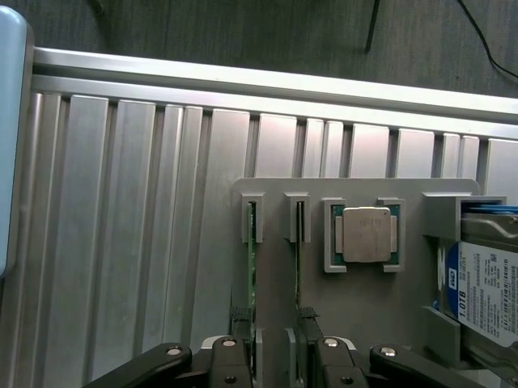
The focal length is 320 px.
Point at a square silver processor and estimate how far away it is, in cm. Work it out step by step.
Pixel: (366, 229)
Edge pixels: (366, 207), (366, 262)
Apparent span = 262 − 207 = 55 px
True span ≈ 4.3 cm
Distance from the camera = focal length × true span ÷ apparent span = 320 × 4.3 ÷ 55 = 25.0 cm
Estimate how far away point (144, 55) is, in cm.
109.2
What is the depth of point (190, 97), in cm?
26.5
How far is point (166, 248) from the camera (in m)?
0.26
